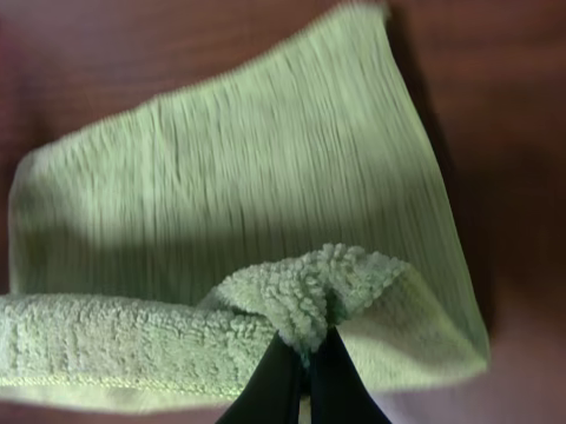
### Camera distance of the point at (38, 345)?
approximately 15.2 centimetres

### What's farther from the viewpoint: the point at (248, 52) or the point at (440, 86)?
the point at (248, 52)

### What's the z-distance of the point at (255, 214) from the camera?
approximately 20.2 centimetres

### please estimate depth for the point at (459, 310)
approximately 15.0 centimetres

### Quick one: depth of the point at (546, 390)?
approximately 13.3 centimetres

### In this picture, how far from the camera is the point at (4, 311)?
approximately 16.4 centimetres

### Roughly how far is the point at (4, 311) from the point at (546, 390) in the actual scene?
approximately 21.4 centimetres

